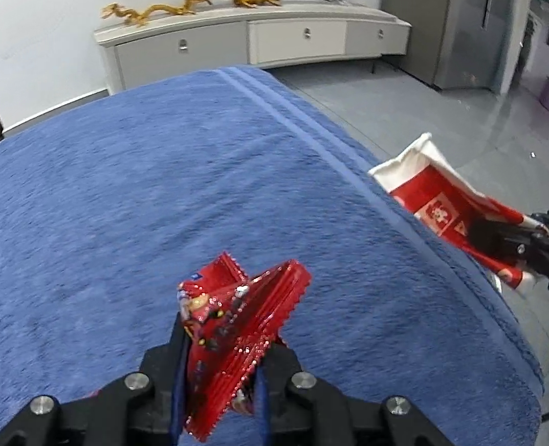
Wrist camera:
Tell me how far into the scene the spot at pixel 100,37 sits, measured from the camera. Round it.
About 0.97 m
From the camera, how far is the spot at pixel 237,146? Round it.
About 0.33 m
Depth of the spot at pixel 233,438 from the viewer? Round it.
About 0.15 m
